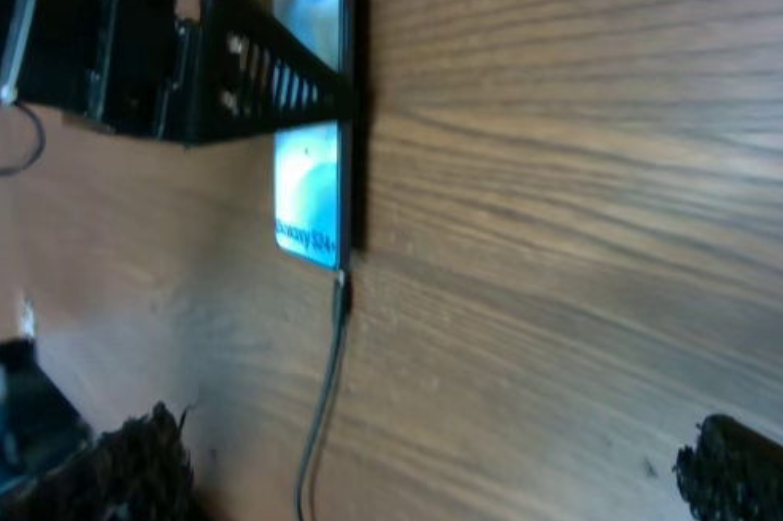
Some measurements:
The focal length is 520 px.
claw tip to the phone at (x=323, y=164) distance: 198 millimeters.
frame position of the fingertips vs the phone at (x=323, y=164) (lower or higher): Lower.
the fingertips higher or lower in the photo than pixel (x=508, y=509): Higher.
